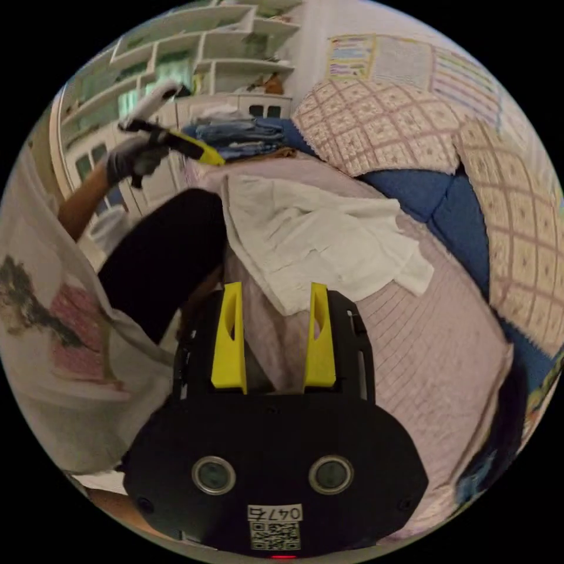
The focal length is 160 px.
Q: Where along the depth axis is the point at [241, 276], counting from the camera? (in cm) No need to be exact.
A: around 31 centimetres
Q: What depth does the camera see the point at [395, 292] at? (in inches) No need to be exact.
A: around 11 inches
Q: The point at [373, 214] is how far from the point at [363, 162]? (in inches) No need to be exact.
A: around 14 inches
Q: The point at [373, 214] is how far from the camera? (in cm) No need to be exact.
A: around 41 centimetres
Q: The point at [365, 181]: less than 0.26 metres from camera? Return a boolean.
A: false
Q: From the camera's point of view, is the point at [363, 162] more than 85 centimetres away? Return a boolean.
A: false
